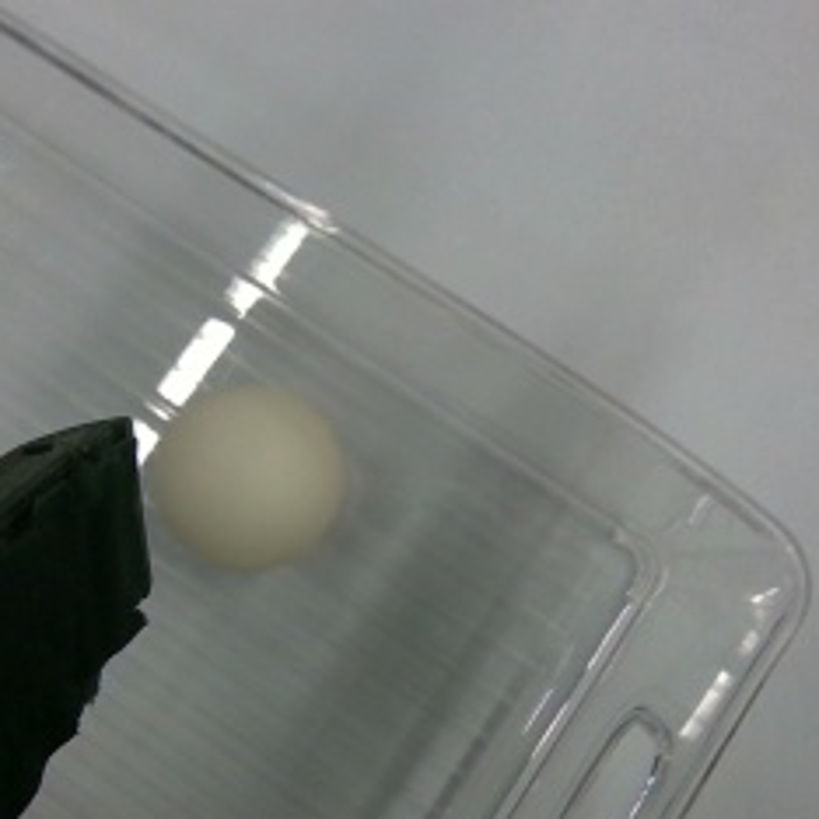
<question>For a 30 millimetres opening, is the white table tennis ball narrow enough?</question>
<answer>No.</answer>
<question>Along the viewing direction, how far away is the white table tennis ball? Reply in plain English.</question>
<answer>In this image, the depth of the white table tennis ball is roughly 190 millimetres.</answer>
